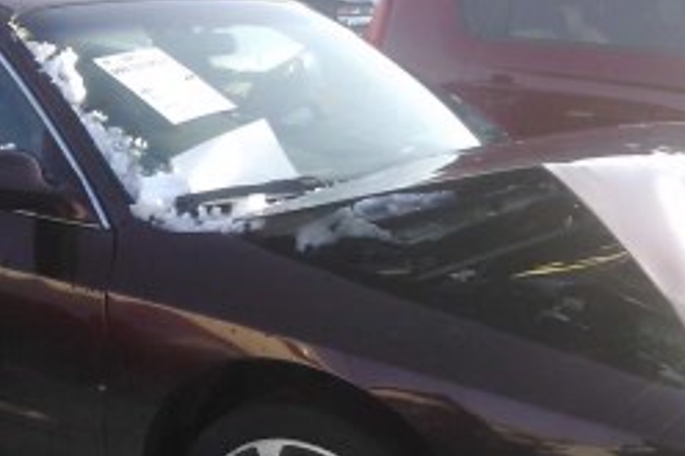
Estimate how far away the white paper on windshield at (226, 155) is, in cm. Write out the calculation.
Edges: (174, 173), (283, 145)
Actual size ~ 27.7 cm
Size in pixels = sqrt((283 - 174)**2 + (173 - 145)**2) = 113 px
Focal length ~ 1390 px
Depth = focal length * actual size / size in pixels = 1390 * 27.7 / 113 = 340.7 cm
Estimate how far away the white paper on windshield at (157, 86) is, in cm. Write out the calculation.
Edges: (94, 61), (236, 108)
Actual size ~ 38.4 cm
Size in pixels = sqrt((236 - 94)**2 + (108 - 61)**2) = 150 px
Depth = focal length * actual size / size in pixels = 1390 * 38.4 / 150 = 355.8 cm
